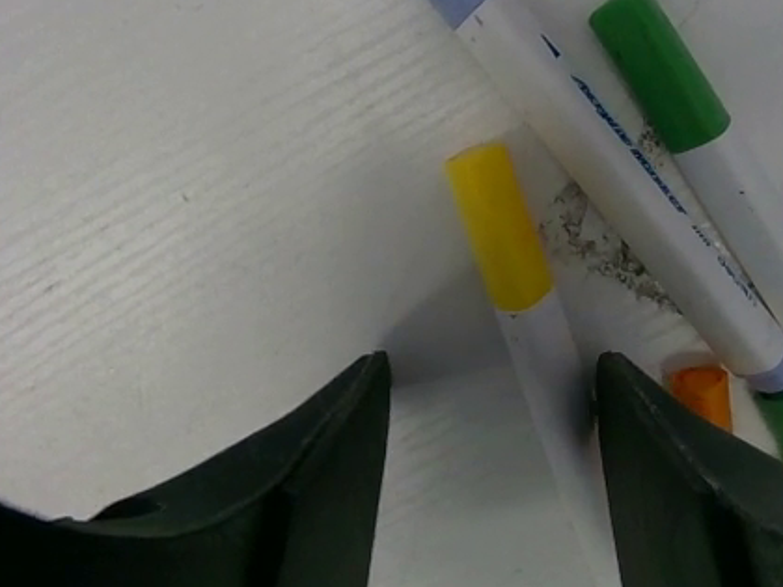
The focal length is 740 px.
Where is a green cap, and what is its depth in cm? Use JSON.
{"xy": [688, 116], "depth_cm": 13.1}
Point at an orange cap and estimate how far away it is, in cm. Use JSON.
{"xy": [700, 386], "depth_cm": 14.7}
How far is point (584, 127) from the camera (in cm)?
13.4
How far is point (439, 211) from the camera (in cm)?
14.4
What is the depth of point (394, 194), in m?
0.143
